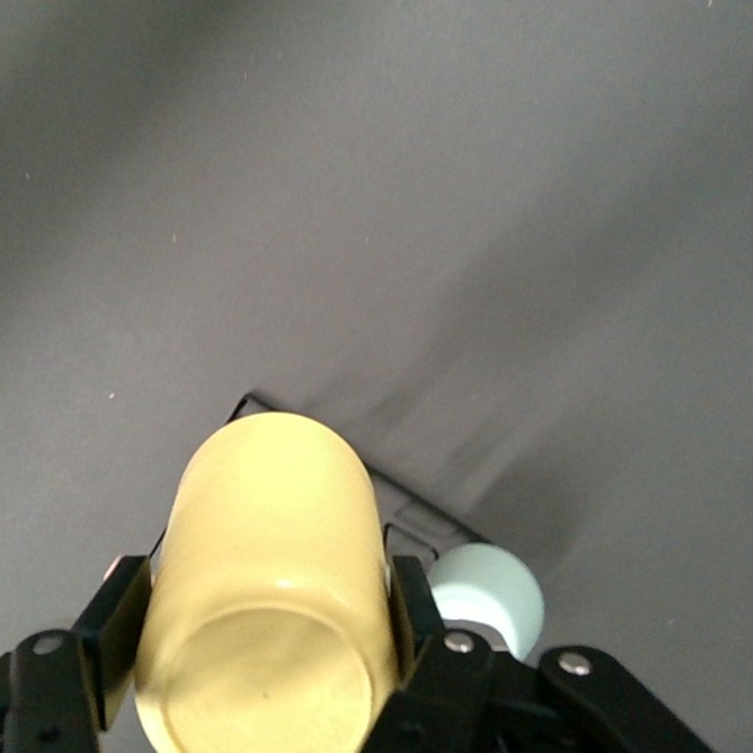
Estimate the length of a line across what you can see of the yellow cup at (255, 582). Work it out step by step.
Physical span ≈ 5.5 cm
Edge pixels: (156, 582), (385, 582)
Apparent span = 385 − 156 = 229 px
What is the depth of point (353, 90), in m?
0.405
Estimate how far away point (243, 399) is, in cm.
44.9
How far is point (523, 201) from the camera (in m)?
0.412
